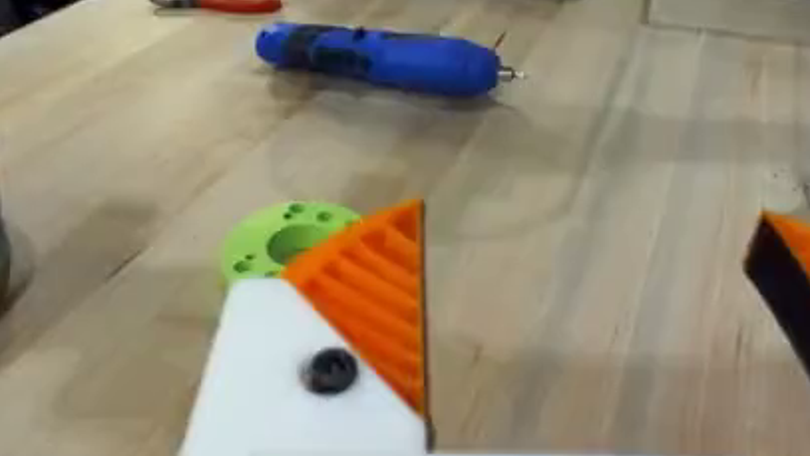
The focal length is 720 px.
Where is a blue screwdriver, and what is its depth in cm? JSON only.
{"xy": [416, 62], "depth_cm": 57.1}
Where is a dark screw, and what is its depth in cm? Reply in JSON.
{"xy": [329, 373], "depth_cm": 13.2}
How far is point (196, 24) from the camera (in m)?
0.700
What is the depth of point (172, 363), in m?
0.364
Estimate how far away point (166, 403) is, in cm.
34.4
